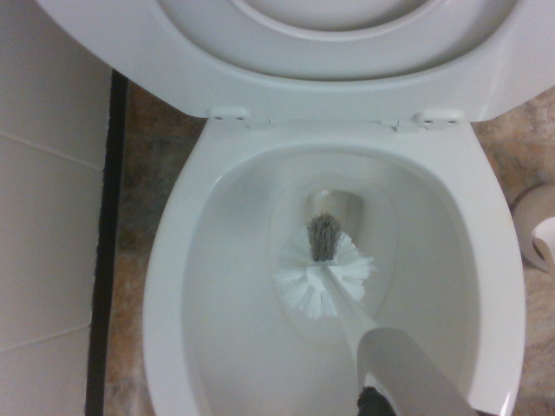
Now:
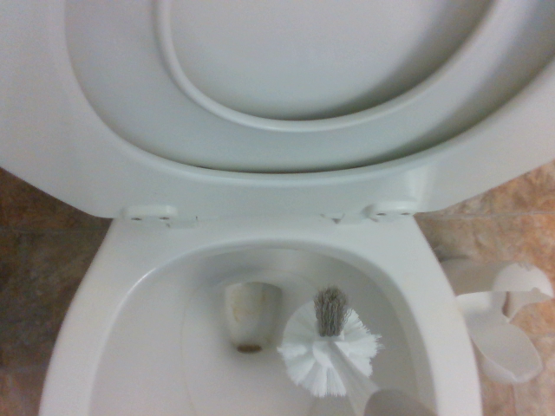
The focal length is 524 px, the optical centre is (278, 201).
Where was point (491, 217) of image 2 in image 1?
out of view
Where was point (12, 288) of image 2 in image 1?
[145, 184]
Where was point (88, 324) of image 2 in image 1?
[183, 201]
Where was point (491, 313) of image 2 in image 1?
out of view
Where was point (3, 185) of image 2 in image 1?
[140, 99]
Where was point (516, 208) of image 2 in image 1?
out of view
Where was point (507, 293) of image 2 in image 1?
out of view
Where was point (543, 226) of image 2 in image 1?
out of view
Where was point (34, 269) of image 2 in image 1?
[161, 170]
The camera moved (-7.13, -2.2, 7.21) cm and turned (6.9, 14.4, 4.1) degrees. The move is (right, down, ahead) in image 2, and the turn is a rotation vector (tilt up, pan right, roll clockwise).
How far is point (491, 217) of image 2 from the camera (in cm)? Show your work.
Same point in image 1: out of view, so can't triangulate
Depth ≈ 85.7 cm
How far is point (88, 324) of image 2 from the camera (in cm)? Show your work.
Same point in image 1: (183, 201)
Lens distortion: small
Corrected for the turn = (183, 201) rotated by (-6.9, -14.4, -4.1) degrees = (38, 280)
Parallax in x = 38 − 88 = -50 px
Pixels from centre = 38 − 278 = -240 px
Depth = (focal length × move right − pixels from centre × move ahead) ÷ parallax = (524 × (-7.13) − (-240) × 7.21) ÷ (-50) = (-3736.12 − (-1730.4)) ÷ (-50) = -2005.72 ÷ (-50) = 40.1 cm
